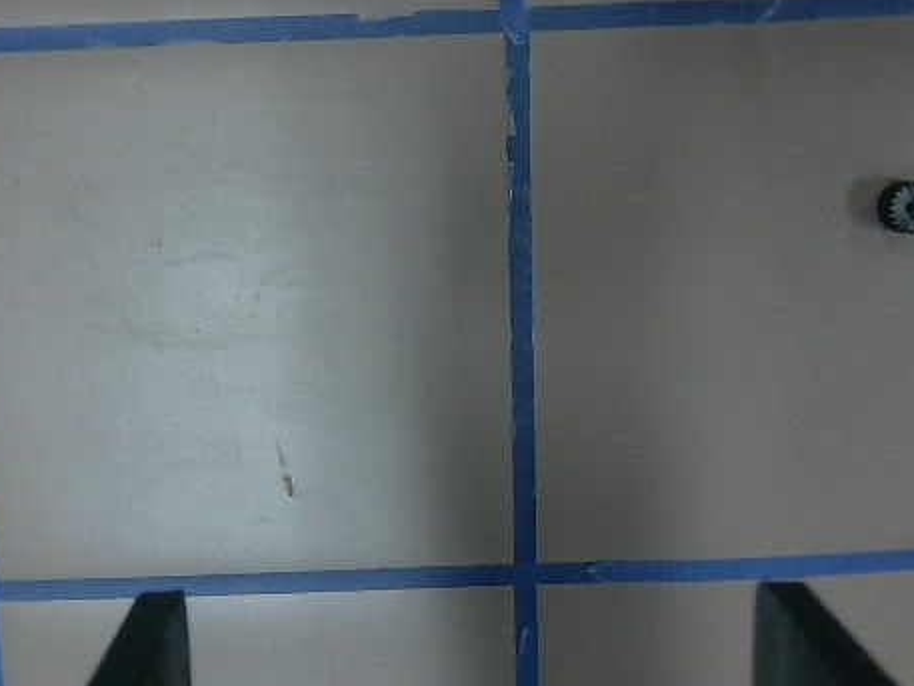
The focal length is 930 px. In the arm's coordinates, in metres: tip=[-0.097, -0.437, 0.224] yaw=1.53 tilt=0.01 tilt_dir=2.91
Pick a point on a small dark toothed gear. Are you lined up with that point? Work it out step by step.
Small dark toothed gear: pixel (911, 201)
Going straight down, the gripper lands at: (426, 348)
Gap right in the image ≈ 0.200 m
Gap up in the image ≈ 0.059 m
Image right, in the arm's axes = (cos(yaw), sin(yaw)) = (cos(1.53), sin(1.53)) = (0.041, 0.999)
Image up, in the arm's axes = (-sin(yaw), cos(yaw)) = (-0.999, 0.041)
Move = gap right × image right + gap up × image up = 0.200 × (0.041, 0.999) + 0.059 × (-0.999, 0.041) = (-0.051, 0.202) m
Target = tip + move = (-0.097, -0.437) + (-0.051, 0.202) = (-0.148, -0.235) m
Distance to move = √((-0.051)² + 0.202²) = 0.208 m
Lined up (within 0.02 m)? 0.208 ≥ 0.02, so no
